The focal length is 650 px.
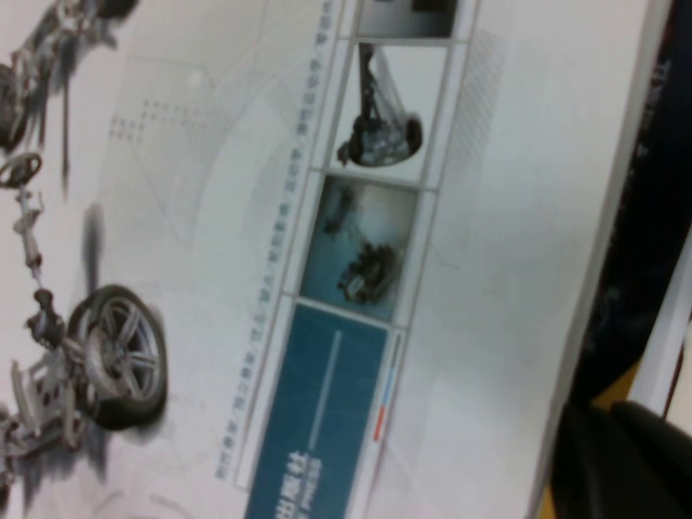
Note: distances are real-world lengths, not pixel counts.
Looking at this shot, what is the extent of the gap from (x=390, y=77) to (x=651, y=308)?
2.62 inches

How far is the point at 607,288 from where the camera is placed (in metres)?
0.127

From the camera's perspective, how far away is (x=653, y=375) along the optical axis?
126 millimetres

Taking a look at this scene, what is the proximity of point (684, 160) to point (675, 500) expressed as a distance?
69 millimetres

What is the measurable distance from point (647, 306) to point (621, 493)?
5.2 cm

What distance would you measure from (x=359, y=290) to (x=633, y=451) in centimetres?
5.5

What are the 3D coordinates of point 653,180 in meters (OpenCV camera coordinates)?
(0.059, -0.018, 0.126)

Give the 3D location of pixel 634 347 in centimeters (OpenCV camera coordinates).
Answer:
(5.5, 1.4, 12.6)

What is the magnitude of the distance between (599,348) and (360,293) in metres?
0.047

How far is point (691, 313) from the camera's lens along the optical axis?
0.127 metres

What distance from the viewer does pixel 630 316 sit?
12.6cm

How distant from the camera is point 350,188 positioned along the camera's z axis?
5.07 inches

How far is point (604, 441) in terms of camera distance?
9.8 centimetres

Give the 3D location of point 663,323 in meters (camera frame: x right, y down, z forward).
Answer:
(0.061, 0.010, 0.126)

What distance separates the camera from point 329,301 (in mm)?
129

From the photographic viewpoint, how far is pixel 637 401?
0.126 metres

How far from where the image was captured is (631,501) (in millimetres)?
82
